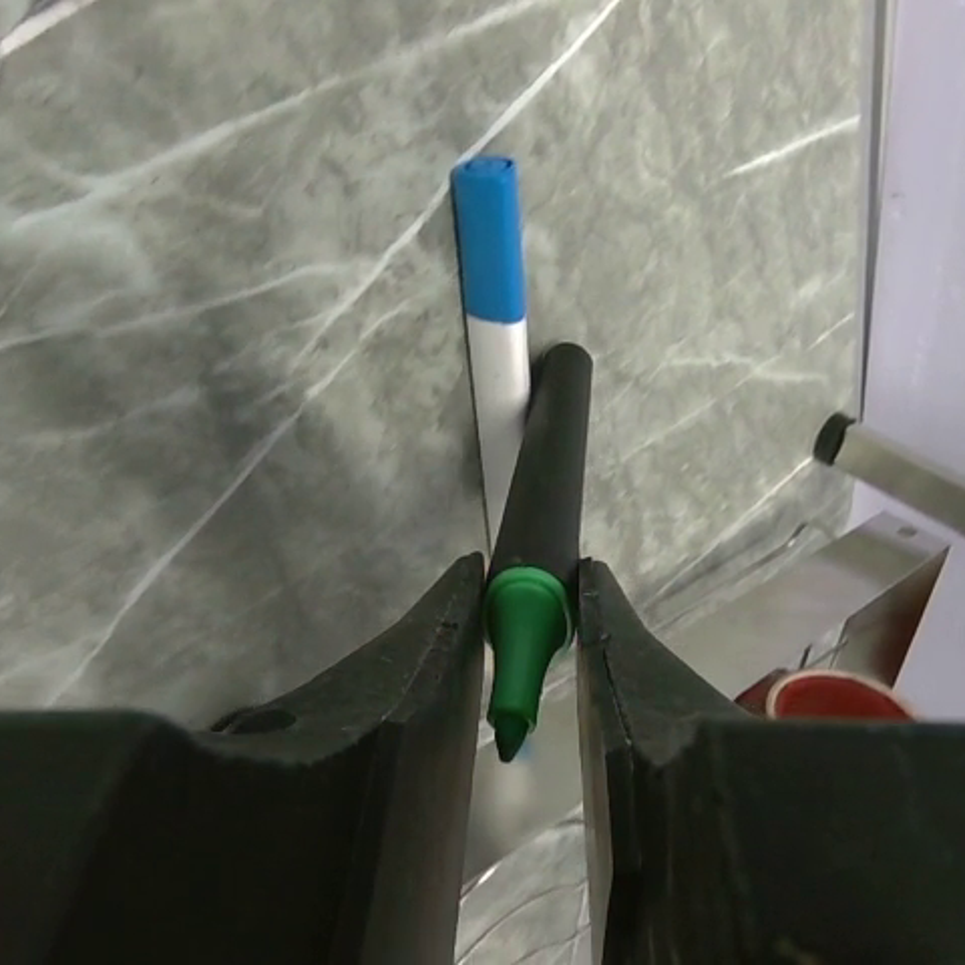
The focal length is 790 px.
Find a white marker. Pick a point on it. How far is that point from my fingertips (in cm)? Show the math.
Where the fingertips would meet: pixel (529, 577), depth: about 14.9 cm
White marker: pixel (487, 202), depth: about 14.8 cm
Ahead = object depth - fingertip depth = 14.8 - 14.9 = -0.1 cm
Right of the fingertips: about -0.8 cm
Down from the fingertips: about -7.0 cm
Distance = sqrt(ahead^2 + right^2 + down^2) = sqrt((-0.1)^2 + (-0.8)^2 + (-7.0)^2) = 7.0 cm
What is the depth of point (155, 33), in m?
0.105
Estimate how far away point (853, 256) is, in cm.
28.3
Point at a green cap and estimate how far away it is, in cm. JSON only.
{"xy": [527, 608], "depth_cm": 11.7}
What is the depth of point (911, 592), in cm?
33.3
